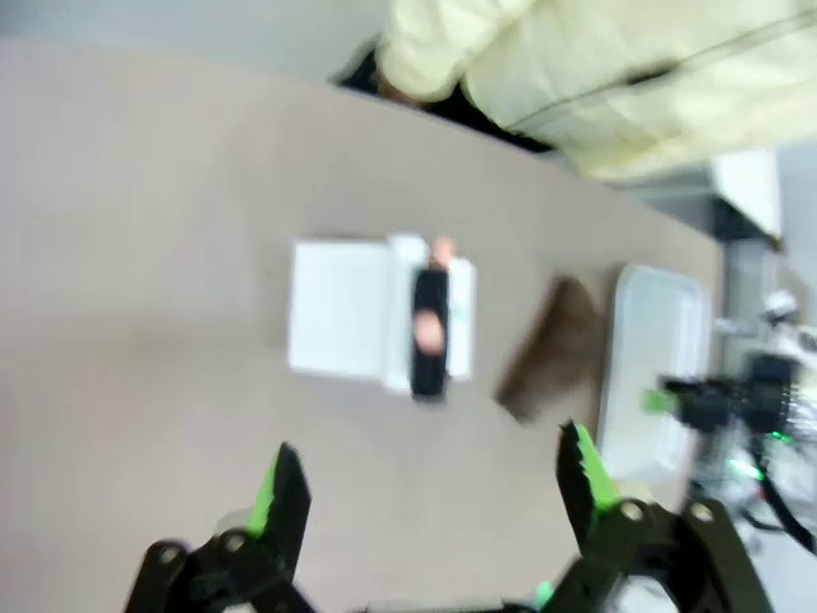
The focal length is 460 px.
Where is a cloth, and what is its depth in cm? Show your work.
Pixel: (550, 351)
Opposite edges: (525, 422), (591, 296)
Size in pixels = sqrt((591 - 525)^2 + (422 - 296)^2) = 142 px
True size ≈ 17.1 cm
Distance from the camera = focal length * true size / size in pixels = 460 * 17.1 / 142 = 55.4 cm
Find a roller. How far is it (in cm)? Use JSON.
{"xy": [429, 319], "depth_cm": 25.7}
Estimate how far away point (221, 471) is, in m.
0.34
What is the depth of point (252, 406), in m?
0.35
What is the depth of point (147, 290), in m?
0.30
